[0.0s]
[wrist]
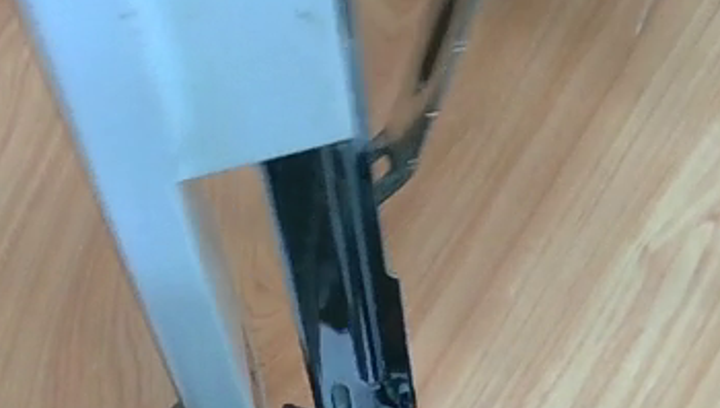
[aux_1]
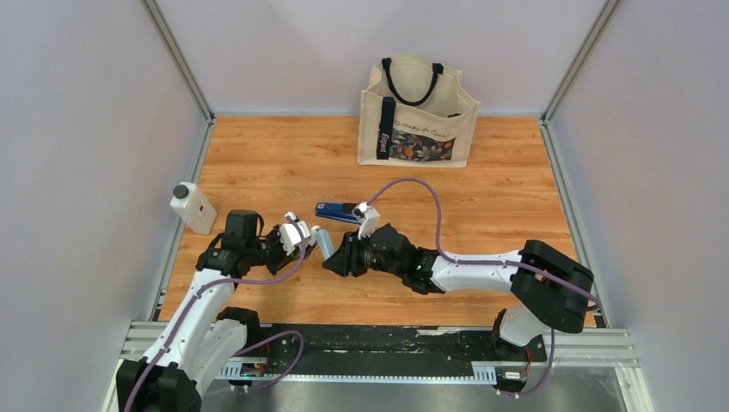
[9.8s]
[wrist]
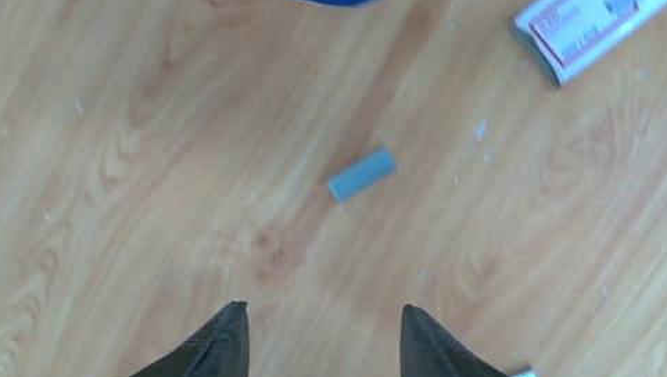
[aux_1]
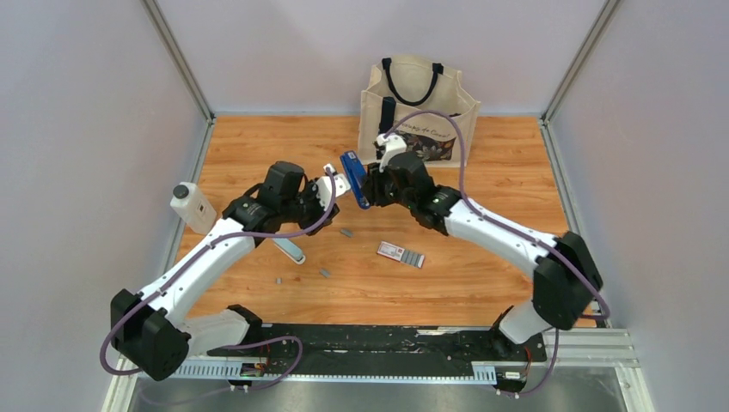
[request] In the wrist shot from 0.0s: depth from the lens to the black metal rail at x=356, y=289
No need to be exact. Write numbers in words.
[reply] eleven centimetres
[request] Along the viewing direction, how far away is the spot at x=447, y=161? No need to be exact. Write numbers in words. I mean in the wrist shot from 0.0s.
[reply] twenty-three centimetres
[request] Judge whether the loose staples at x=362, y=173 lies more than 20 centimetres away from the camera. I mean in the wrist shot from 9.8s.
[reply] yes
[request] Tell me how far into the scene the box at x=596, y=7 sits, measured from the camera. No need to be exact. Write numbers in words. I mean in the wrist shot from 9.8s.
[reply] twenty-nine centimetres
